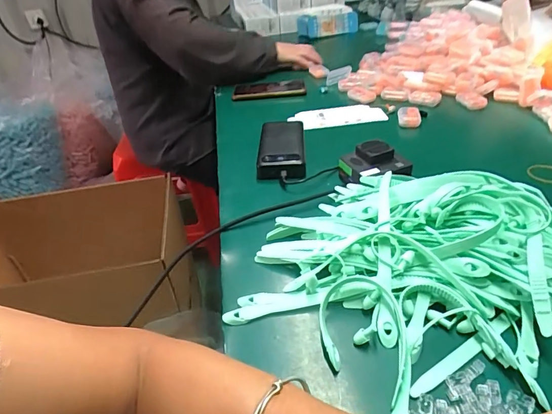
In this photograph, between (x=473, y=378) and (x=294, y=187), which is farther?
(x=294, y=187)

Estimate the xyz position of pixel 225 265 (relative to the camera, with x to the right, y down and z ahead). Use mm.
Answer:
(-57, 67, 433)

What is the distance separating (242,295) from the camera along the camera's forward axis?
38.5 centimetres

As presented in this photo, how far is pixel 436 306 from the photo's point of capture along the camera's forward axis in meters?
0.357

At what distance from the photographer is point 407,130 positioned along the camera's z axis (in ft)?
2.154

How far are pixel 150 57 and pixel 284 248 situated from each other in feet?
2.703

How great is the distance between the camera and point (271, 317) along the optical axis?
36.6 cm

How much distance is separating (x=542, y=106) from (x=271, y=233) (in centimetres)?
53.5

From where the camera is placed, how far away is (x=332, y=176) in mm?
552

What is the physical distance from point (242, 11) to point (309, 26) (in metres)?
0.461

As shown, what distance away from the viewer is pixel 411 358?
319 mm

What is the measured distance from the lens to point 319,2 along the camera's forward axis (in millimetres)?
1183

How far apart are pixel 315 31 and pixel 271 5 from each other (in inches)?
8.10

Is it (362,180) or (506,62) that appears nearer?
(362,180)

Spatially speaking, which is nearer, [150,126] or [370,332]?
[370,332]

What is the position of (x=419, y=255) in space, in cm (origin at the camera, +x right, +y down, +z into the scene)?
(13.9, 4.7, 36.9)

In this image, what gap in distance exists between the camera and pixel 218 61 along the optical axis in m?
0.868

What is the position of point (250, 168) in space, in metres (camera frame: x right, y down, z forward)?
(-0.038, -0.057, 0.568)

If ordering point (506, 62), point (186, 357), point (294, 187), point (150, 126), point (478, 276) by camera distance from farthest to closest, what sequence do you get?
point (150, 126) > point (506, 62) > point (294, 187) > point (478, 276) > point (186, 357)

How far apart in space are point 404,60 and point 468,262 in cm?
61.1

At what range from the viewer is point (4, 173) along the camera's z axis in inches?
65.57

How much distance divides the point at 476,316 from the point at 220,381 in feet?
0.725

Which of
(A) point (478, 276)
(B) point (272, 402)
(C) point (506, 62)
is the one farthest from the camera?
(C) point (506, 62)
